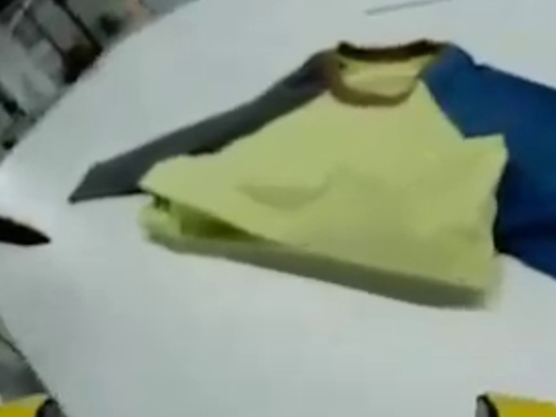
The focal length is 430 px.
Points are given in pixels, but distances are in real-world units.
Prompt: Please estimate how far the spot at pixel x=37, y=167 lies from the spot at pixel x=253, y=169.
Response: ~34.2 inches

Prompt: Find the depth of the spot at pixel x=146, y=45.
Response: ~51.9 inches

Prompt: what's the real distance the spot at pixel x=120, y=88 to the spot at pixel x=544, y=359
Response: ~43.4 inches

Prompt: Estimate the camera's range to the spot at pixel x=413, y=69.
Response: ~14.3 inches

